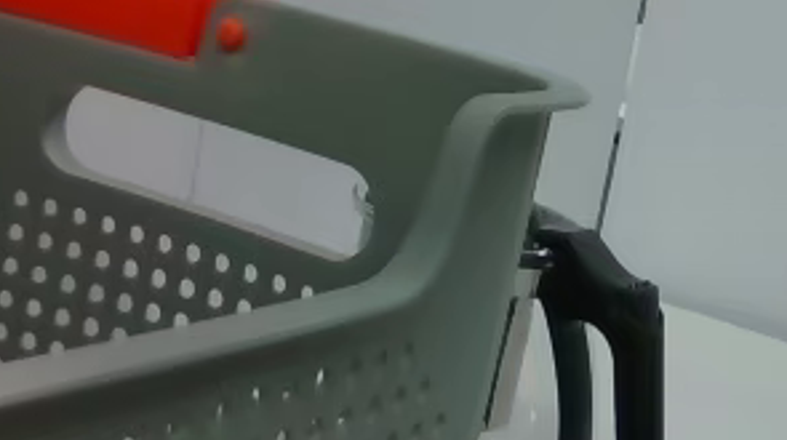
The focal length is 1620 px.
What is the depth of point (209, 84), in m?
0.446
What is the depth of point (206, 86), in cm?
44.7
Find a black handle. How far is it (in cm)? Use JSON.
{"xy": [585, 289], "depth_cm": 55.9}
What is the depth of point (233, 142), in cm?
68.2
